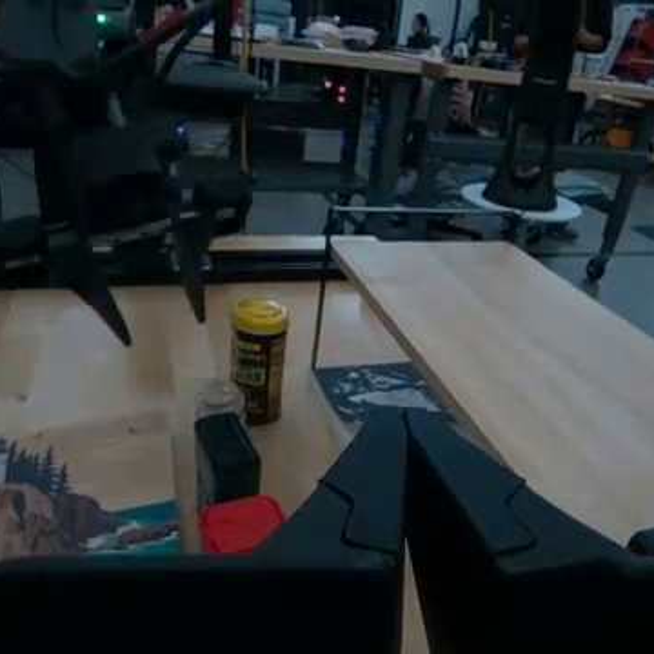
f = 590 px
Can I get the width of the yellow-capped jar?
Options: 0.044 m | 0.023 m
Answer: 0.044 m
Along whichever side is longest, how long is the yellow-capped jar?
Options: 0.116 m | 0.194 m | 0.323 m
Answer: 0.116 m
